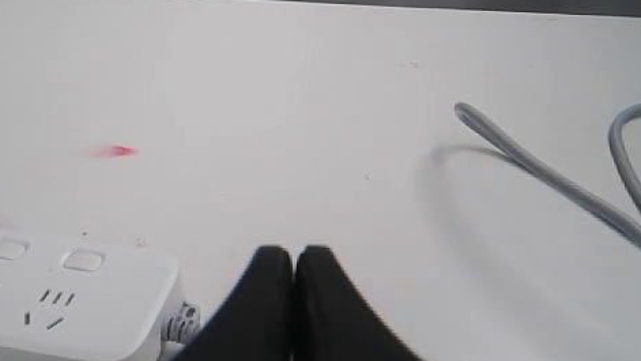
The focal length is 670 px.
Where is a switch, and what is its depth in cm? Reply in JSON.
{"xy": [82, 260], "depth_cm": 33.8}
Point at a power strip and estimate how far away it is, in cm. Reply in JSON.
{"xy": [45, 311], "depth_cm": 31.1}
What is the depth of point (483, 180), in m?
0.443
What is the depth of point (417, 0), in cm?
124.3
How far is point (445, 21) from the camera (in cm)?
66.1
